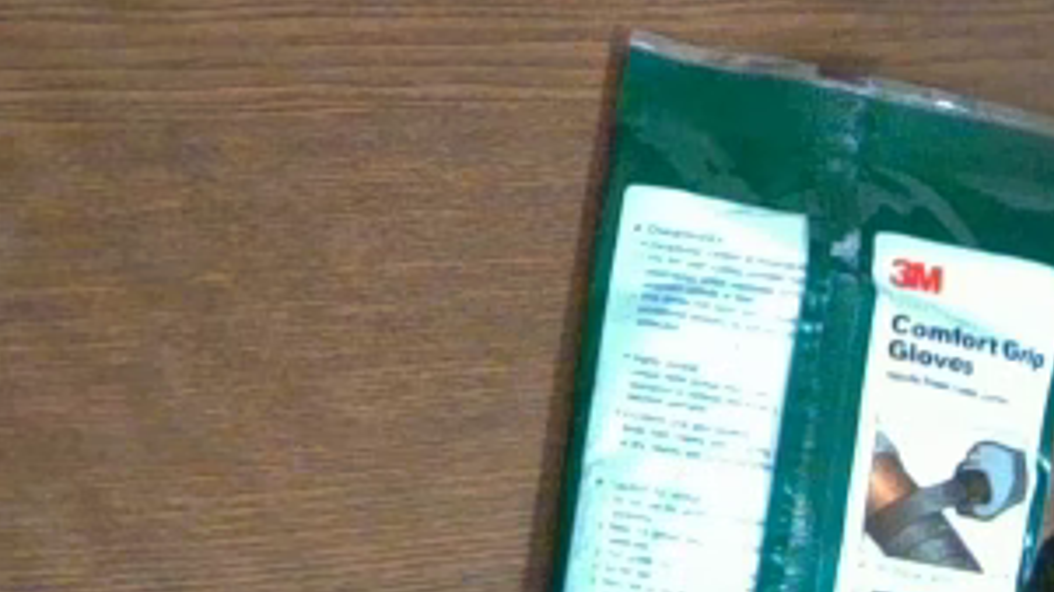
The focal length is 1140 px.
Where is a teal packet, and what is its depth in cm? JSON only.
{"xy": [838, 239], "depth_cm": 31.6}
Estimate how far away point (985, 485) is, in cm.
30.7
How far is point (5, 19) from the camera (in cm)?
31.8
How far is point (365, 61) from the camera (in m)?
0.325
